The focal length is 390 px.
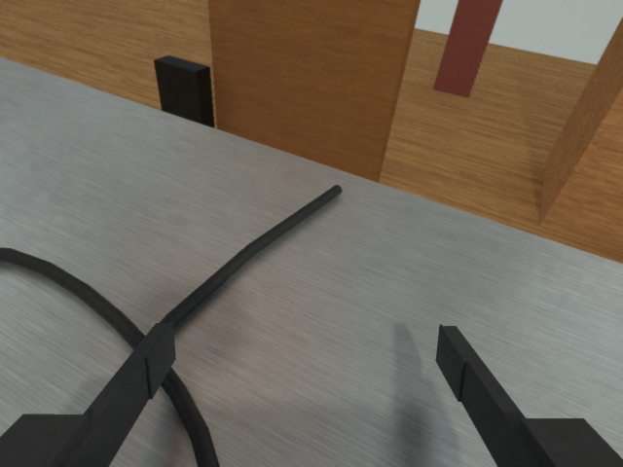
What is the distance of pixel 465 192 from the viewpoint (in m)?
1.634

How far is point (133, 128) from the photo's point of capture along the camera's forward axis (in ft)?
0.965

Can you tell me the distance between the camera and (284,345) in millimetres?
162

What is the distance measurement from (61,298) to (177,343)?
0.191ft

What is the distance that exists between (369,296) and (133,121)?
0.234 metres

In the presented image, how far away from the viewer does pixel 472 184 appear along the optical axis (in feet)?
5.538

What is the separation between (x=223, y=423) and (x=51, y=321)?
0.086m

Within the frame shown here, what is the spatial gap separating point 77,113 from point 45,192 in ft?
0.359

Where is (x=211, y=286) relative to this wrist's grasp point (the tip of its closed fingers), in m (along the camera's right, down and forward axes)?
(-0.043, -0.015, 0.036)

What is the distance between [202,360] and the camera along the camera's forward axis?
0.505ft

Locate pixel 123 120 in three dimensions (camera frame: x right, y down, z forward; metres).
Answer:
(-0.146, -0.088, 0.304)

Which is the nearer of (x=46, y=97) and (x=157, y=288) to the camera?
(x=157, y=288)

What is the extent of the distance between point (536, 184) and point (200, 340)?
6.261ft

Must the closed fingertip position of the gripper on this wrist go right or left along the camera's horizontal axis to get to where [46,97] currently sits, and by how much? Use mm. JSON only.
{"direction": "left", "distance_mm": 216}

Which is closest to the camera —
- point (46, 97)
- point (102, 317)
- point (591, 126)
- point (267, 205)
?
point (102, 317)

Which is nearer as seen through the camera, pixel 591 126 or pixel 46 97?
pixel 46 97

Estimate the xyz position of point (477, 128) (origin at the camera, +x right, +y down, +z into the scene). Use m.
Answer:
(0.909, -0.573, 2.147)

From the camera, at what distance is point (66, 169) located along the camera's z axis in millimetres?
246

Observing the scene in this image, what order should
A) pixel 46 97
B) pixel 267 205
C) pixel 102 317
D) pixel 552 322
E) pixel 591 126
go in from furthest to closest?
pixel 591 126 > pixel 46 97 > pixel 267 205 > pixel 552 322 > pixel 102 317

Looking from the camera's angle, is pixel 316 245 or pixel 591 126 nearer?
pixel 316 245

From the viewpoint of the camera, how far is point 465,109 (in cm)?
235.5

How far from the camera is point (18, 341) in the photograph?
153 mm

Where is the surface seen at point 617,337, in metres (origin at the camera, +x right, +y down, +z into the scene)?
(0.142, 0.048, 0.181)

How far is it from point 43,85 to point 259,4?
1156 millimetres

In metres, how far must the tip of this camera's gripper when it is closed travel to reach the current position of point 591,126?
1.561

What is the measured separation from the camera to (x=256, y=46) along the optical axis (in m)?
1.394
